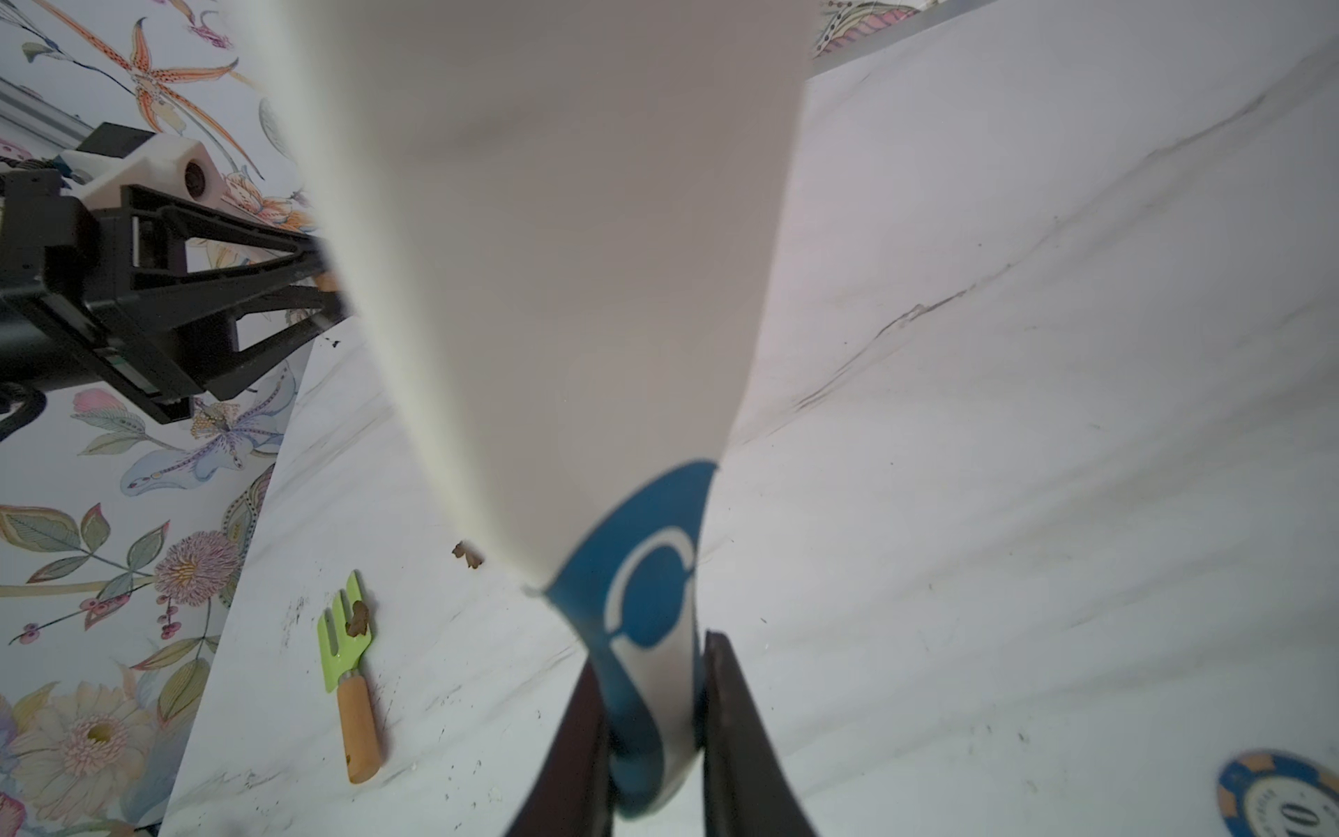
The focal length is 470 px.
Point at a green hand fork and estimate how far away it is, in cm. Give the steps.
Pixel: (346, 632)
Edge pixels: (338, 591), (365, 780)
Span in pixels = √((365 - 338)² + (780 - 591)²) = 191 px
True span ≈ 17.8 cm
Depth = focal length · true span / span in pixels = 470 · 17.8 / 191 = 43.8 cm
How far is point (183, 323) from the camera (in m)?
0.205
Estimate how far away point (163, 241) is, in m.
0.207
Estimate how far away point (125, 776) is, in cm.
57.2
